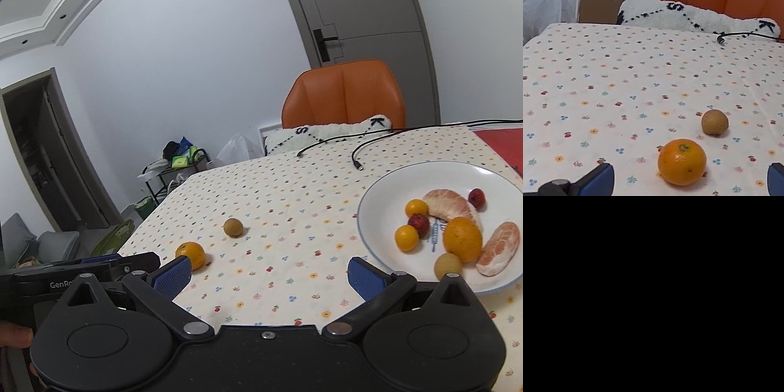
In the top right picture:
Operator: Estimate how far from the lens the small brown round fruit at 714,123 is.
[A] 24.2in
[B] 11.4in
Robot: B
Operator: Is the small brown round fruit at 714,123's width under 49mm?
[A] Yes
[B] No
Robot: A
